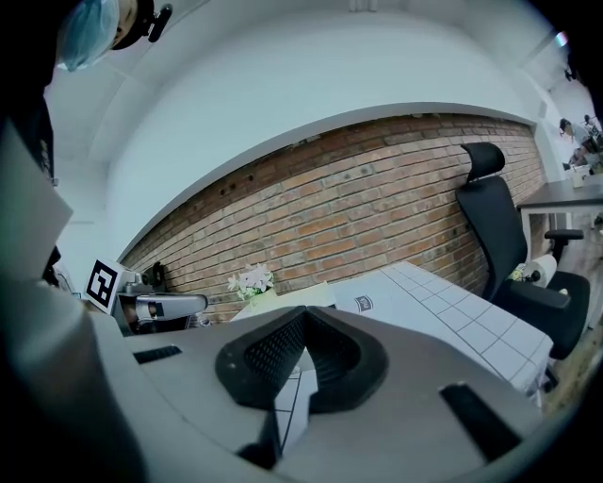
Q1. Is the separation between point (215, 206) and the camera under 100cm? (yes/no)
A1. yes

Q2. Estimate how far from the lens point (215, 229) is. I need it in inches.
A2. 29.7in

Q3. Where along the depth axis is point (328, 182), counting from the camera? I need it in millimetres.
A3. 626mm

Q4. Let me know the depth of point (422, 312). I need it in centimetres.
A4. 25.1cm

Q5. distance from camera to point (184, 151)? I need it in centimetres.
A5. 61.7cm

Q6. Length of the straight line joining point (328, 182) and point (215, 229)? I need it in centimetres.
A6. 67.7cm

